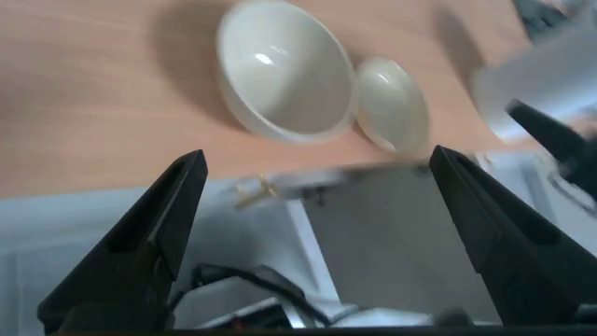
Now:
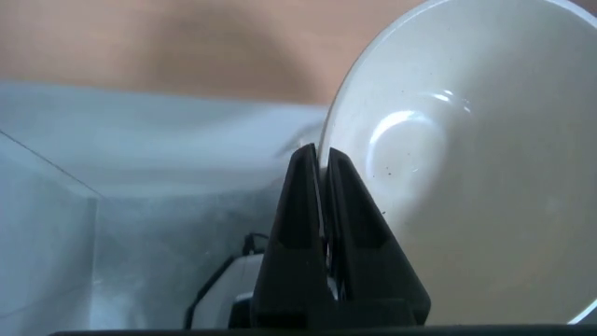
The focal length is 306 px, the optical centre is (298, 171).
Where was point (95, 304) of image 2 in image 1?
out of view
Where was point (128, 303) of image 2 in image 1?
out of view
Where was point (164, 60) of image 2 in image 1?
[101, 160]
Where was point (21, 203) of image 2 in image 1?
out of view
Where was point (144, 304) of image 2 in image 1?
out of view
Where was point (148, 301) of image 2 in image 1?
out of view
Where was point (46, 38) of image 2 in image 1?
out of view
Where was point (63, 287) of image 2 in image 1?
out of view
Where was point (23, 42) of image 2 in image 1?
out of view
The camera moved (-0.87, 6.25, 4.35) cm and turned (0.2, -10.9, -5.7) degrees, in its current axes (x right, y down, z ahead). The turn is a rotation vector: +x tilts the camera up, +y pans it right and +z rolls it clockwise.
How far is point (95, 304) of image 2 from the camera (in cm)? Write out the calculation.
Same point in image 1: out of view, so can't triangulate
Depth ≈ 78.9 cm
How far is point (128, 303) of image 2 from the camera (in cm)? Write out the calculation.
Same point in image 1: out of view, so can't triangulate
Depth ≈ 81.6 cm
